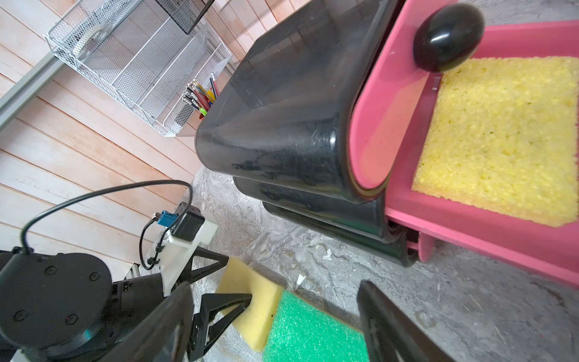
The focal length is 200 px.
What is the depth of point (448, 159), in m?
0.15
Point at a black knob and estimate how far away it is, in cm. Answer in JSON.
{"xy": [448, 38], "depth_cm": 10.7}
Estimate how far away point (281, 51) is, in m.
0.18
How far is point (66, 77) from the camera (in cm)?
52.4
